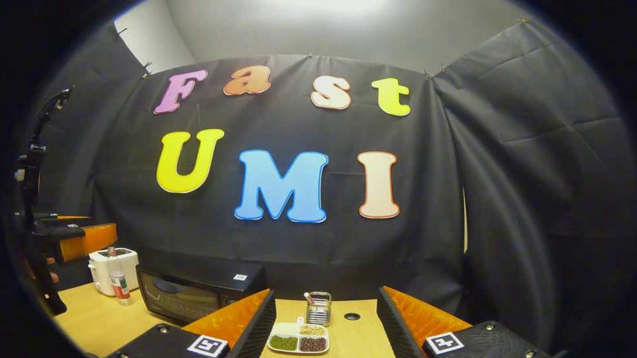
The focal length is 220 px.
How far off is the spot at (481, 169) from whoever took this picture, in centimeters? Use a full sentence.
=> Measured from the camera, the spot at (481, 169) is 69.2 centimeters away.
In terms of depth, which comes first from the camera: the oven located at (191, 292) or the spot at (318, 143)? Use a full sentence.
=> Looking at the oven located at (191, 292) and the spot at (318, 143), what sits nearer the lens is the oven located at (191, 292).
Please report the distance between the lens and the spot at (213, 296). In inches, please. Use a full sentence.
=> The spot at (213, 296) sits 14.2 inches from the camera.
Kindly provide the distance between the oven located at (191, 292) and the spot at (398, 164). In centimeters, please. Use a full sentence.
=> The oven located at (191, 292) and the spot at (398, 164) are 87.1 centimeters apart.
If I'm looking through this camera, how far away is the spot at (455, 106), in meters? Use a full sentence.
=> The depth of the spot at (455, 106) is 0.839 meters.
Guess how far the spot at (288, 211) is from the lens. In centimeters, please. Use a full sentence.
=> The estimated depth of the spot at (288, 211) from the camera is 74.5 centimeters.
